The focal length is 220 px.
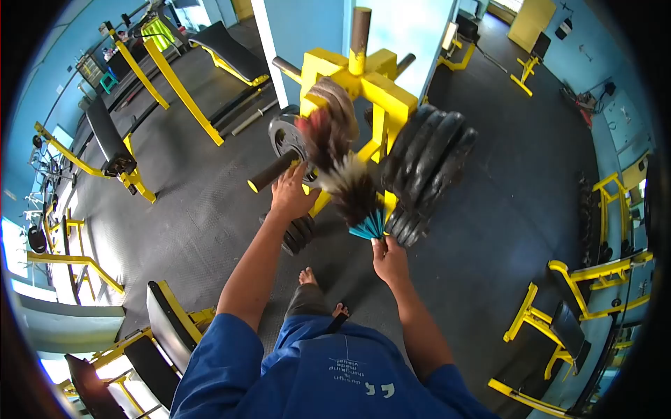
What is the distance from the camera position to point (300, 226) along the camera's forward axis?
3.049 ft

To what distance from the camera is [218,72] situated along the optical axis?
6.306 ft

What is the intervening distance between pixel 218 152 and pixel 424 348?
1.888 m

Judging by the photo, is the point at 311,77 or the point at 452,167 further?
the point at 311,77

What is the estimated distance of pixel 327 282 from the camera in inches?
48.89

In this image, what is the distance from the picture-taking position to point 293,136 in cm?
56.8

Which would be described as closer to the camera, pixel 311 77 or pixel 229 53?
pixel 311 77

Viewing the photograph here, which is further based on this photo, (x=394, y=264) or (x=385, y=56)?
(x=385, y=56)

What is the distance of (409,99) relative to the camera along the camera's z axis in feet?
1.646

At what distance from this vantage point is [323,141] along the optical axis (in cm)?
48.1

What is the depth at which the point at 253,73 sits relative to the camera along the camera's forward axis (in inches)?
61.71

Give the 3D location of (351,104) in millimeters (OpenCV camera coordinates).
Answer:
(45, -264, 528)

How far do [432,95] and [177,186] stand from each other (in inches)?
104.87

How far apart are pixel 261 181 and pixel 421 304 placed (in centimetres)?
48.9

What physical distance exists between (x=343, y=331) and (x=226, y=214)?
1276 millimetres

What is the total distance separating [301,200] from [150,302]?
0.956m

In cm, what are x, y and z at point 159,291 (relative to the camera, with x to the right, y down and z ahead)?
(-76.6, 38.6, 65.1)

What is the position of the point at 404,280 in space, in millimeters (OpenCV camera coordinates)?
(149, 163, 422)

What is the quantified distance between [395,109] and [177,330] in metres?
1.110

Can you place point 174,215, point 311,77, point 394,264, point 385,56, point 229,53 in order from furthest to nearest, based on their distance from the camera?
point 229,53, point 174,215, point 311,77, point 385,56, point 394,264

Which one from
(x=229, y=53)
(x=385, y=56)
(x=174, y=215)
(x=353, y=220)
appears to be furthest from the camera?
(x=229, y=53)

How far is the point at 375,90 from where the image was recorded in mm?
511

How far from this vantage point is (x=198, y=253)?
1309 mm
